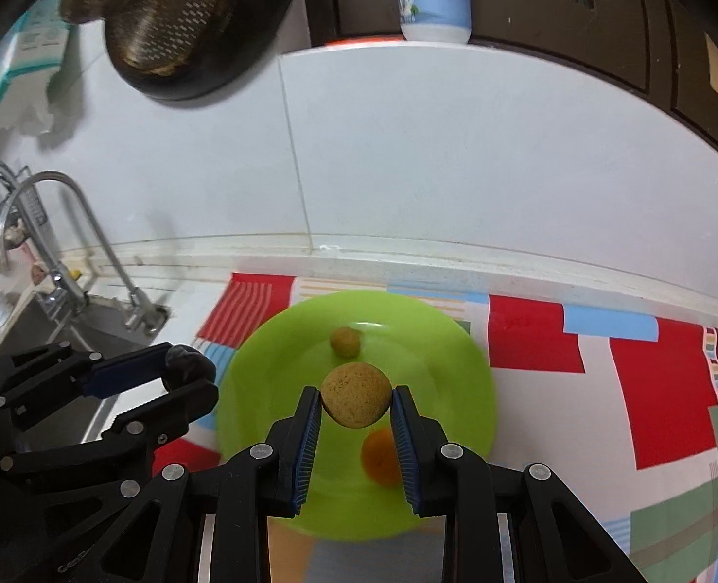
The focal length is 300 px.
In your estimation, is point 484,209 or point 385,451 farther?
point 484,209

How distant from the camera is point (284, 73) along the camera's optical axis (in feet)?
0.639

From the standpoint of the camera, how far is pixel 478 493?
55 mm

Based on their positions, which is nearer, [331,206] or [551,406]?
[551,406]

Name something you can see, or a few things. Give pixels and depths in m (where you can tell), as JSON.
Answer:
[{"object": "round tan fruit", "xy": [356, 400], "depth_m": 0.105}, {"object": "orange", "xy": [379, 458], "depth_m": 0.158}, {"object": "tap", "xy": [98, 228]}, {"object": "plate", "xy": [448, 359], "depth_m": 0.232}]

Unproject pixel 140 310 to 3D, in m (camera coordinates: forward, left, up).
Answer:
(0.304, 0.276, -0.018)

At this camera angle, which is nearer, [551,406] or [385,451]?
[385,451]

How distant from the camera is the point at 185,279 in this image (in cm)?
37.3

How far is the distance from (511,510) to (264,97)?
30.3cm

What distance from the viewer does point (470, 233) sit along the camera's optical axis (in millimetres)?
265

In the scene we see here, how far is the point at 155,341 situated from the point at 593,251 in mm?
495

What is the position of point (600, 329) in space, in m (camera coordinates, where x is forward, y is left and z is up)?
(0.243, -0.261, -0.034)

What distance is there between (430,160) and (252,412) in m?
0.249

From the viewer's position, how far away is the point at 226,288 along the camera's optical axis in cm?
32.2

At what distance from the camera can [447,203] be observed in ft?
0.822

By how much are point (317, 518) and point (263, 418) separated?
90 millimetres

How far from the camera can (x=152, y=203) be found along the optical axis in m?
0.315

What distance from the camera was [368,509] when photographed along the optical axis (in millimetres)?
152
